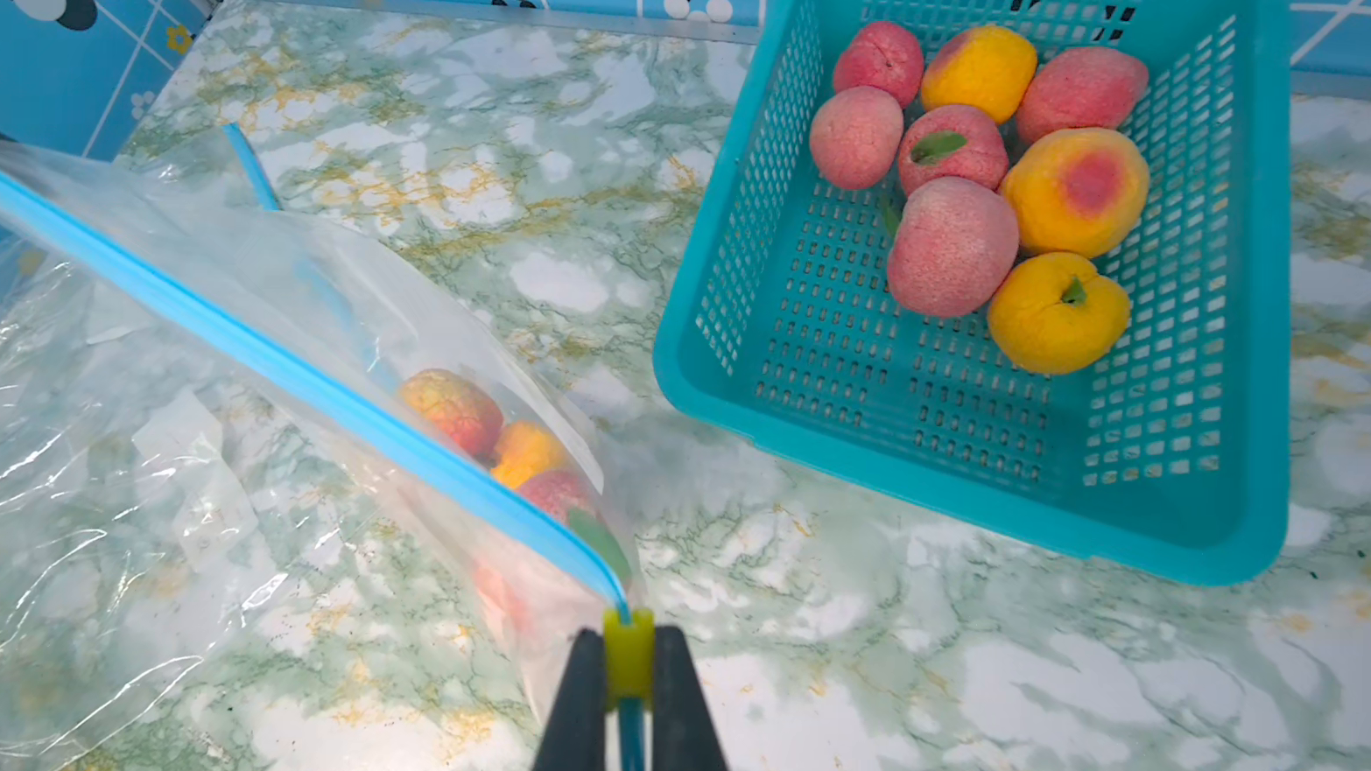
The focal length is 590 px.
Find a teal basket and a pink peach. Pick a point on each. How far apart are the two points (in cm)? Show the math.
Teal basket: pixel (1128, 459), depth ≈ 29.5 cm
Pink peach: pixel (861, 120), depth ≈ 38.6 cm
Gap across the image ≈ 21.2 cm
Depth gap = 38.6 - 29.5 = 9.1 cm
Straight-line distance = sqrt(gap across the image^2 + depth gap^2) = sqrt(21.2^2 + 9.1^2) = 23.1 cm
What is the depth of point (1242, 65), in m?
0.31
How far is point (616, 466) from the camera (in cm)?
39.5
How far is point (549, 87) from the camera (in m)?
0.55
